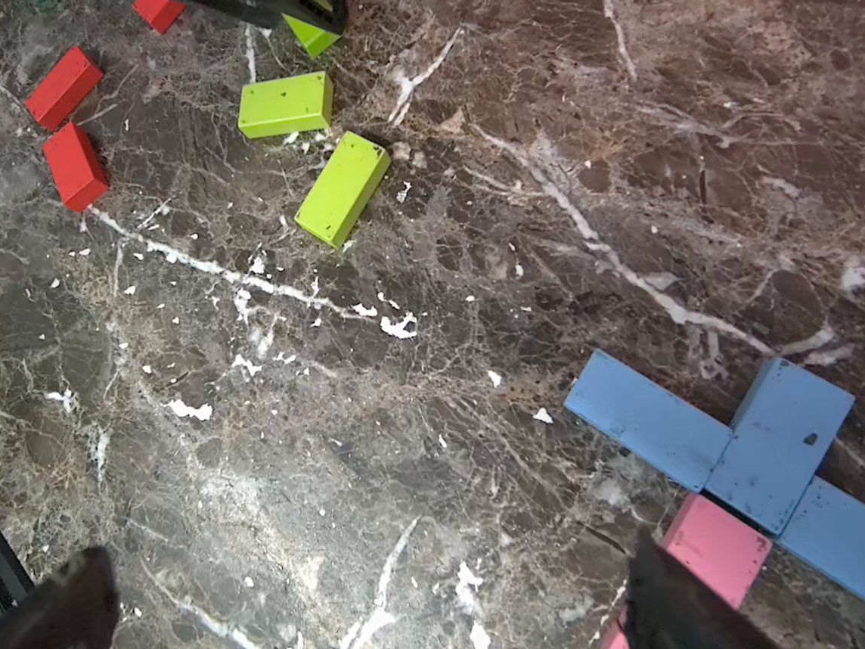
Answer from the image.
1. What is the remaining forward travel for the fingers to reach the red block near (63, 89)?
35.6 centimeters.
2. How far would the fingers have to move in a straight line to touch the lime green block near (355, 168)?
23.2 centimeters.
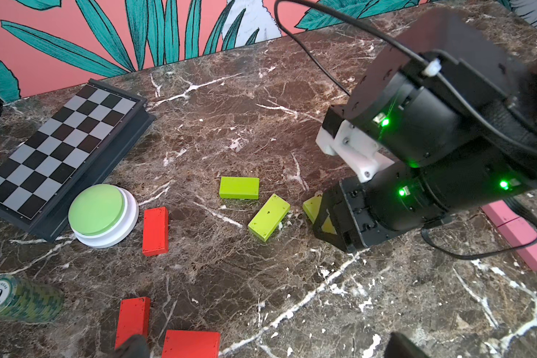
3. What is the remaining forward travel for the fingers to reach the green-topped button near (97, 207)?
23.1 centimeters.
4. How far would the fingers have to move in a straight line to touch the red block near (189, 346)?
21.6 centimeters.
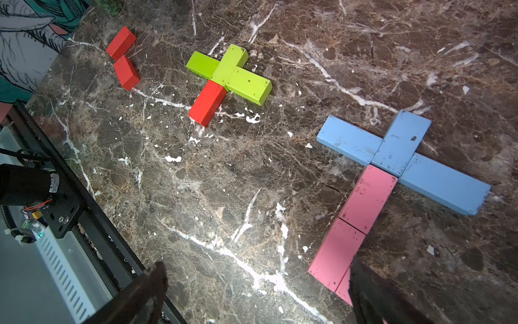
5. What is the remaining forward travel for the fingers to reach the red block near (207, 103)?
21.3 centimeters.
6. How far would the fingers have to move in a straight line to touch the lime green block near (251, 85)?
21.7 centimeters.
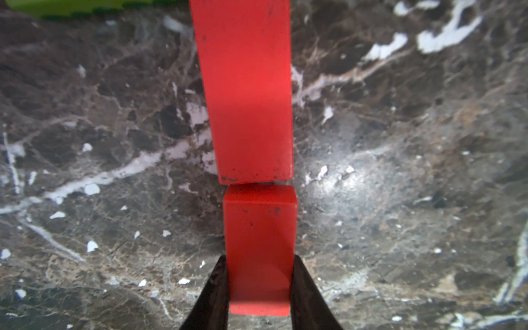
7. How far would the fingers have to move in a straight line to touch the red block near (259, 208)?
4.0 centimeters.
